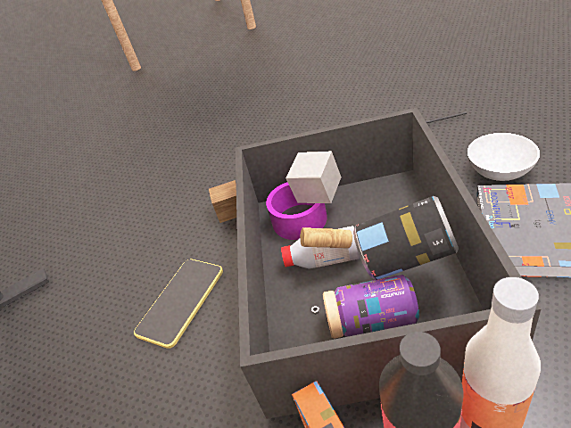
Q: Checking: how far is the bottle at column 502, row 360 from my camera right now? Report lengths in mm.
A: 379 millimetres.
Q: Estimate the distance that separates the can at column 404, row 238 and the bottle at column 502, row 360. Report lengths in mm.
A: 199 millimetres.
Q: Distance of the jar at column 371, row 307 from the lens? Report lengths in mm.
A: 567 millimetres.
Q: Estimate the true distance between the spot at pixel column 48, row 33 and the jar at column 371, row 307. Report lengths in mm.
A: 1868 millimetres.
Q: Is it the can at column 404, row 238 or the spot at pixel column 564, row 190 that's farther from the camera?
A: The spot at pixel column 564, row 190.
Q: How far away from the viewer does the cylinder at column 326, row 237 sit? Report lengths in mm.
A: 640 millimetres.
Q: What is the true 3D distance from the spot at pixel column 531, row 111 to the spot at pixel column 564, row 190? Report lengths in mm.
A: 257 millimetres.
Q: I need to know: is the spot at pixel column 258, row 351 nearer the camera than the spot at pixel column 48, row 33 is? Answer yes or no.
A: Yes.
